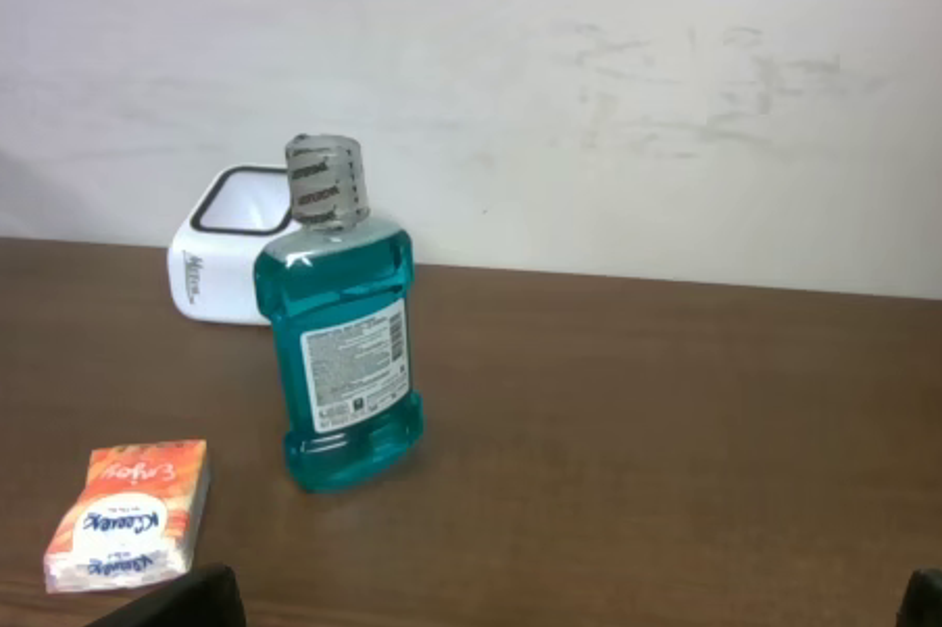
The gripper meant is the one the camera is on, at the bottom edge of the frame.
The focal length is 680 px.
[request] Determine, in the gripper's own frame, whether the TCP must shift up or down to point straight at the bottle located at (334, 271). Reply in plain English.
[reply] In the gripper's own frame, pointing straight at the bottle located at (334, 271) requires the gripper to move down.
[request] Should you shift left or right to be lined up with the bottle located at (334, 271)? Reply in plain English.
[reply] Aligning the TCP with the bottle located at (334, 271) requires a shift to the left.
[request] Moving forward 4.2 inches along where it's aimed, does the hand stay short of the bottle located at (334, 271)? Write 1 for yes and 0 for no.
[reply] 1
